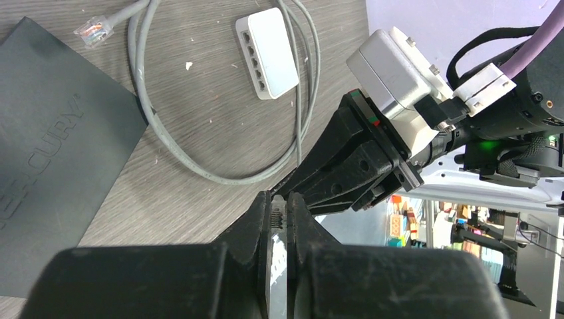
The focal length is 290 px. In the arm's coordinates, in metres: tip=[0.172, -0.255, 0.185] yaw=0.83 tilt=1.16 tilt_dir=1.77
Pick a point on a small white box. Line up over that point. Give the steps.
Small white box: pixel (261, 28)
Going straight down, the gripper lands at: (123, 176)
Error right in the picture ≈ 0.151 m
Error up in the picture ≈ 0.171 m
Picture right, in the arm's axes = (cos(yaw), sin(yaw)) = (cos(0.83), sin(0.83)) = (0.675, 0.738)
Picture up, in the arm's axes = (-sin(yaw), cos(yaw)) = (-0.738, 0.675)
Move = error right * picture right + error up * picture up = 0.151 * (0.675, 0.738) + 0.171 * (-0.738, 0.675) = (-0.024, 0.227) m
New position = tip + move = (0.172, -0.255) + (-0.024, 0.227) = (0.148, -0.028) m
Distance to move = sqrt((-0.024)^2 + 0.227^2) = 0.228 m
Already lined up (within 0.02 m)? 0.228 >= 0.02, so no
